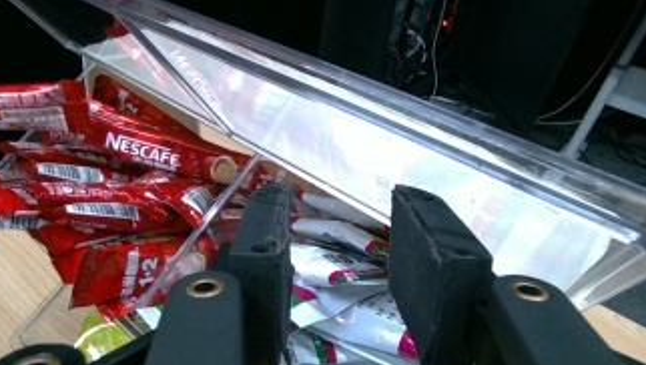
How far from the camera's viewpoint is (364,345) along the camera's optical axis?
0.165 m

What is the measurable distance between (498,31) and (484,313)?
185.7cm

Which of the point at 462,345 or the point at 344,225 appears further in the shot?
the point at 344,225

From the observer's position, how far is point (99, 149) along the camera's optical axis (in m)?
0.224

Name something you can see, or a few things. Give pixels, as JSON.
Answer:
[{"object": "raised clear lid", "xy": [404, 157]}]

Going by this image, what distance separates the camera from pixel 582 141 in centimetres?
165.6

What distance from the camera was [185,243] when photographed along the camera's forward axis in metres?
0.182

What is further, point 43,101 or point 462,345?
point 43,101

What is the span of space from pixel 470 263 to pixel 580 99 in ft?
6.529

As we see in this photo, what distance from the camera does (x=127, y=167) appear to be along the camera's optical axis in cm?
24.3

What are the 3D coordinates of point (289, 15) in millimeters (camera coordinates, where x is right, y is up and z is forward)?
(-111, 555, 1474)

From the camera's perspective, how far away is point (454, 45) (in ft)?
6.366

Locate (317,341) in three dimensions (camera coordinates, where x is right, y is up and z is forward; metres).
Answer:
(-0.002, -0.064, 0.171)

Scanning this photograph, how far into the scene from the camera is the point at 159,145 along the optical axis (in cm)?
22.8

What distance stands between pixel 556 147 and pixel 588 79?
27.6 cm

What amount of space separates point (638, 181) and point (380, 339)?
1900 millimetres

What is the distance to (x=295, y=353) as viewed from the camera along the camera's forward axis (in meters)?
0.167

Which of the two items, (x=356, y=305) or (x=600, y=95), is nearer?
(x=356, y=305)
